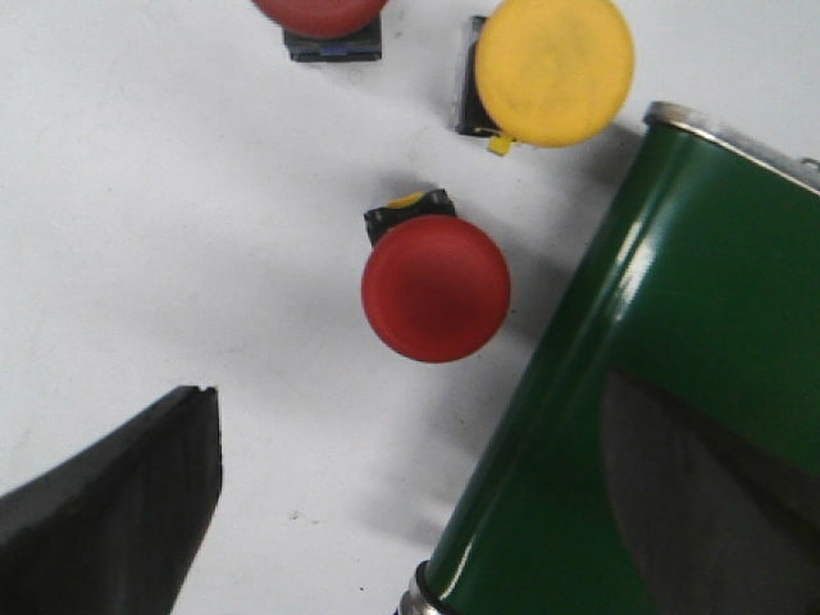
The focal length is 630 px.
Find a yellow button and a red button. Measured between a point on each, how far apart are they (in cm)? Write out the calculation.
Yellow button: at (554, 58), depth ≈ 15.0 cm
Red button: at (437, 276), depth ≈ 16.0 cm
Offset in the image plane ≈ 5.8 cm
Depth offset = 16.0 - 15.0 = 1.0 cm
Total distance = √(offset in the image plane² + depth offset²) = √(5.8² + 1.0²) = 5.9 cm
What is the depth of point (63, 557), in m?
0.07
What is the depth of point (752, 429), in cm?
18.0
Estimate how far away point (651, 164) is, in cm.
16.7
